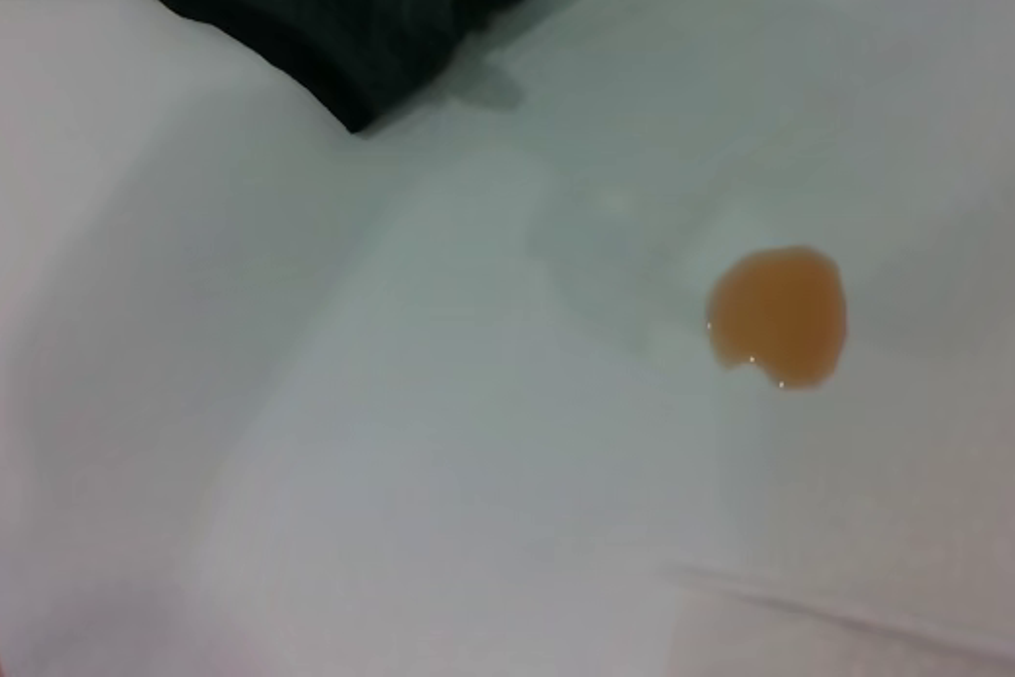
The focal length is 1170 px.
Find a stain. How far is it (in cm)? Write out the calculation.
Pixel: (776, 316)
Endpoints: (708, 318), (846, 318)
Span in the image = 846 − 708 = 138 px
Actual span ≈ 3.1 cm
Depth = focal length × actual span ÷ span in the image = 1170 × 3.1 ÷ 138 = 26.3 cm
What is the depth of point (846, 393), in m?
0.256
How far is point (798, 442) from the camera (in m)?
0.253
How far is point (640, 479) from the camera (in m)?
0.257
